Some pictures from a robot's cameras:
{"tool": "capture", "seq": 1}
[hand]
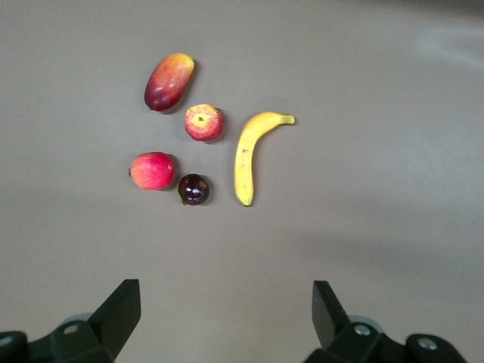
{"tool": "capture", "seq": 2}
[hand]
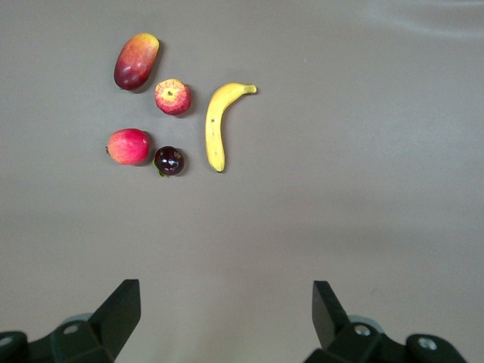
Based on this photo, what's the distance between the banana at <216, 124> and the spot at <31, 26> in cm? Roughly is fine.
45
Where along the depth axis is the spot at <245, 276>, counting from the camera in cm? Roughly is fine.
66
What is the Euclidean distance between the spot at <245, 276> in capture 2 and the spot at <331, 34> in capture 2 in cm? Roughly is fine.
55
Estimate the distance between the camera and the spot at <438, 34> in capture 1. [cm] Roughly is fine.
53
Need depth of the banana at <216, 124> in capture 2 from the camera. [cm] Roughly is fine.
59
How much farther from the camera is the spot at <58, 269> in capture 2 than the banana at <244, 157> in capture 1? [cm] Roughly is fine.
13
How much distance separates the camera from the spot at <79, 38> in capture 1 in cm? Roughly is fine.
60
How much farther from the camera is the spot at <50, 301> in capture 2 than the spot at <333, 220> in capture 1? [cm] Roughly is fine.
11
